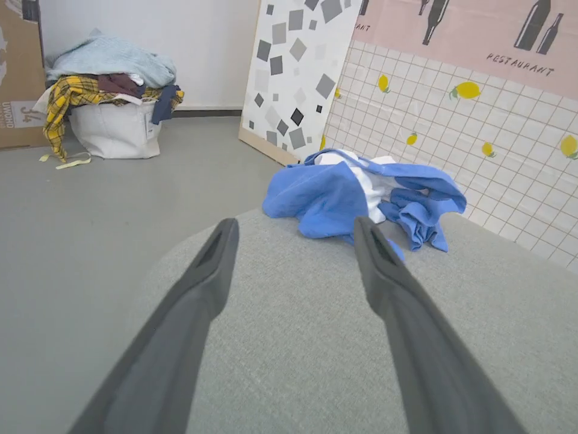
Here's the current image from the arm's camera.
The spot at pixel <339, 318> lies at roughly 29 cm from the camera.
Going straight from the spot at pixel <94, 181> to the spot at pixel <313, 360> covers 109 cm.
The nearer to the camera, of the spot at pixel <94, 181> and the spot at pixel <212, 143>, is the spot at pixel <94, 181>.
From the viewpoint of this photo, the spot at pixel <297, 117> is 132 cm away.
From the lens, the spot at pixel <313, 360> is about 25 cm away.
